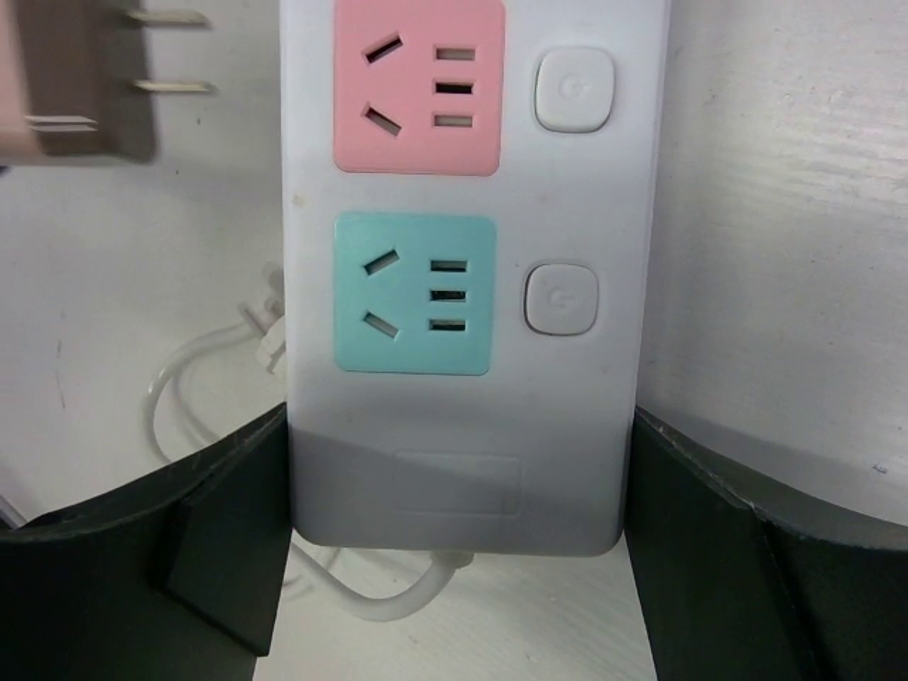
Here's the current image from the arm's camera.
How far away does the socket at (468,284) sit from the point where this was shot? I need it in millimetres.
The depth is 117 mm.

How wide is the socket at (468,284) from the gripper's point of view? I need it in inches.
That'd be about 1.3 in.

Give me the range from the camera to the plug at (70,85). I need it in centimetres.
Its depth is about 10.9 cm.

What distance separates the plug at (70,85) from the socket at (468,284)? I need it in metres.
roughly 0.088 m

